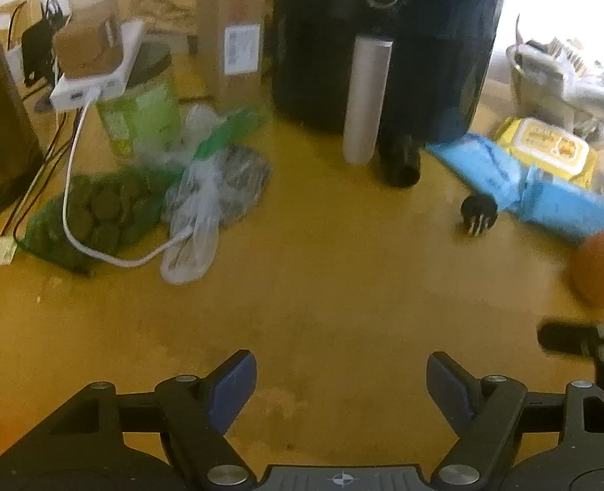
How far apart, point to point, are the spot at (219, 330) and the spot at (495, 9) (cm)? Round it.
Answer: 41 centimetres
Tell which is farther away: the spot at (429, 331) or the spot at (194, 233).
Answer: the spot at (194, 233)
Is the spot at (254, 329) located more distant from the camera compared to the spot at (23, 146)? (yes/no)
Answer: no
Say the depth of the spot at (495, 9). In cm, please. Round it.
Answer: 32 centimetres
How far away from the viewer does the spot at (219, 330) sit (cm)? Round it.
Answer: 30 centimetres
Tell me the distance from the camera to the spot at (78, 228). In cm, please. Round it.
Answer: 32 centimetres
